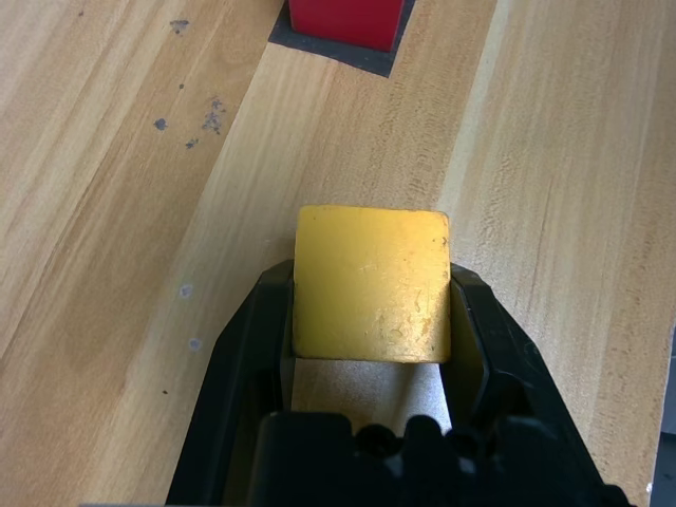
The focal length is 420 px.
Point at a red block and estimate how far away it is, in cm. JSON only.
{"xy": [367, 23], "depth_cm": 14.9}
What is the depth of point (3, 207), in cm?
14.2
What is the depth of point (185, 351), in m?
0.133
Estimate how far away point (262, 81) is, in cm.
15.5
